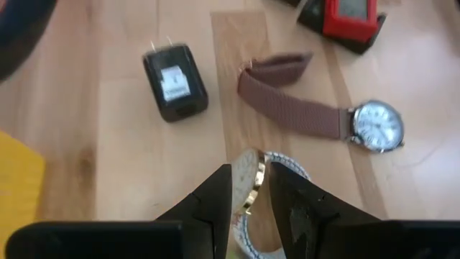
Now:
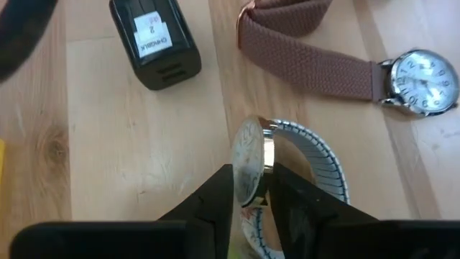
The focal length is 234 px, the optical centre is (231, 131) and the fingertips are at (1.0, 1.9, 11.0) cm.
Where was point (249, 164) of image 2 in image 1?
[243, 182]
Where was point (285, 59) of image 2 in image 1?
[273, 105]
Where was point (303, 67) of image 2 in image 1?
[286, 111]
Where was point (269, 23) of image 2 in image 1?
[262, 77]
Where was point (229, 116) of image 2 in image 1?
[228, 147]
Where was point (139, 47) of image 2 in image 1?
[165, 92]
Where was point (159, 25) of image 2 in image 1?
[181, 77]
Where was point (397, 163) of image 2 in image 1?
[359, 189]
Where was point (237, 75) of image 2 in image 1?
[235, 114]
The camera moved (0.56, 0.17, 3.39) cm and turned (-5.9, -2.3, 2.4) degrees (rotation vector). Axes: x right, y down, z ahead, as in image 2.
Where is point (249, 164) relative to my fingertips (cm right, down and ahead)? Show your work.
In image 1: (243, 182)
Lens distortion: small
Without the rotation = (243, 182) rotated by (5.9, 2.3, -2.4) degrees = (254, 157)
Shift in y = 157 - 164 = -7 px, too small to triangulate
Estimated depth ≈ 10.1 cm
Right of the camera = (x - centre x) * depth / focal length = (249 - 231) * 10.1 / 234 = 0.8 cm
Down from the camera = (y - centre y) * depth / focal length = (164 - 131) * 10.1 / 234 = 1.4 cm
From the fingertips = (right, down, depth) - fingertips = (0.8, 1.4, 10.1) - (1.0, 1.9, 11.0) = (-0.2, -0.5, -0.9) cm
Between the fingers? yes
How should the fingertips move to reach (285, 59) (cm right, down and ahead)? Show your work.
In image 1: (273, 105)
Lens distortion: small
Without the rotation = (273, 105) rotated by (5.9, 2.3, -2.4) degrees = (282, 78)
Shift in y = 78 - 59 = 19 px
Pixels from centre = 78 - 131 = -53 px
Depth = (focal length * move down - pixels from centre * move ahead) / shift = (234 * 0.17 - (-53) * 3.39) / 19 = (39.78 - (-179.67)) / 19 = 219.45 / 19 = 11.5 cm
Right of the camera = (x - centre x) * depth / focal length = (285 - 231) * 11.5 / 234 = 2.7 cm
Down from the camera = (y - centre y) * depth / focal length = (59 - 131) * 11.5 / 234 = -3.5 cm
From the fingertips = (right, down, depth) - fingertips = (2.7, -3.5, 11.5) - (1.0, 1.9, 11.0) = (1.7, -5.4, 0.5) cm
Between the fingers? no
